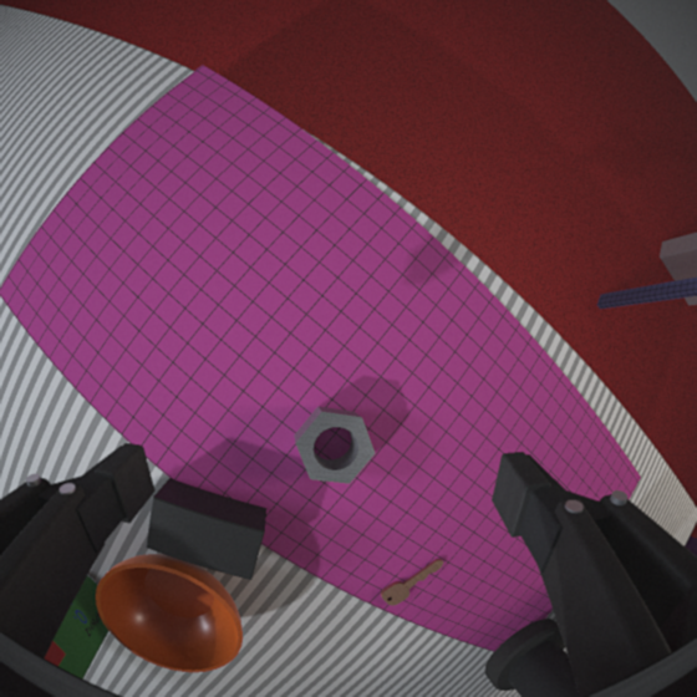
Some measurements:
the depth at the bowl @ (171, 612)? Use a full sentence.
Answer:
Relative to the camera, the bowl @ (171, 612) sits at a depth of 0.183 m.
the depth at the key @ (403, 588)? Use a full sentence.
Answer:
Relative to the camera, the key @ (403, 588) sits at a depth of 0.213 m.
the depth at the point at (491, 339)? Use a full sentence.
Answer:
Relative to the camera, the point at (491, 339) sits at a depth of 0.230 m.
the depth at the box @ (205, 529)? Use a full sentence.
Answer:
Relative to the camera, the box @ (205, 529) sits at a depth of 0.163 m.
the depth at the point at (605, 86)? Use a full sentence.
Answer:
Relative to the camera, the point at (605, 86) sits at a depth of 1.438 m.
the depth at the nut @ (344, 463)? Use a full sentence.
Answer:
Relative to the camera, the nut @ (344, 463) sits at a depth of 0.197 m.
